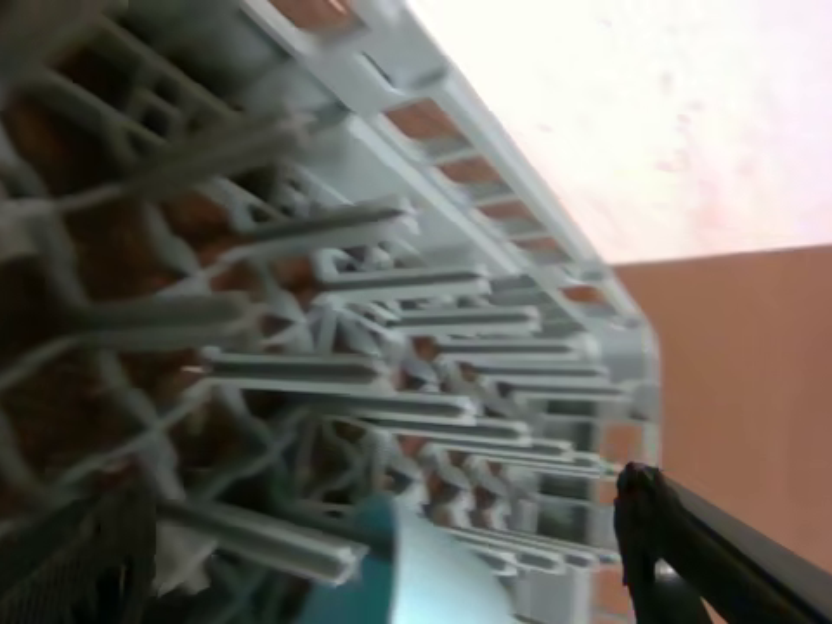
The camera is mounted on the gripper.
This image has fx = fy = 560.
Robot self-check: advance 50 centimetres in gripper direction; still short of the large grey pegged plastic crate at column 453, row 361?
no

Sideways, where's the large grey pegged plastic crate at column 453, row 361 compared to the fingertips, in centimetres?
right 4.8 centimetres

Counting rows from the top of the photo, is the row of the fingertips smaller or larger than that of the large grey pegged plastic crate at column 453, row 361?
larger

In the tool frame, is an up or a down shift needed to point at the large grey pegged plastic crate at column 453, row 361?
down

